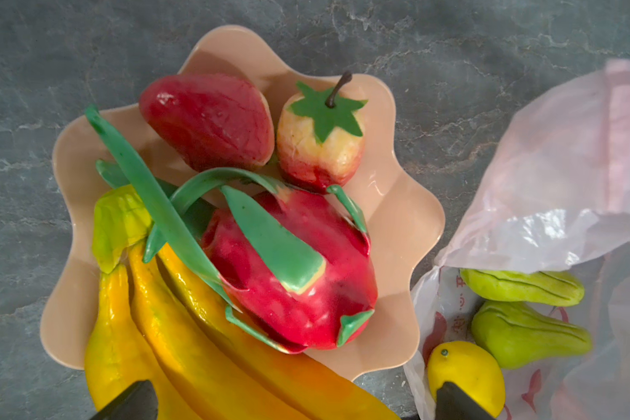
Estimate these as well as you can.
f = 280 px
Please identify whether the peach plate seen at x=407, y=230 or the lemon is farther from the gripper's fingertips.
lemon

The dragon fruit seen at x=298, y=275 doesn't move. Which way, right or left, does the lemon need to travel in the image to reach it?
left

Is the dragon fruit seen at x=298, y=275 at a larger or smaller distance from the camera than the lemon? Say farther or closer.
closer

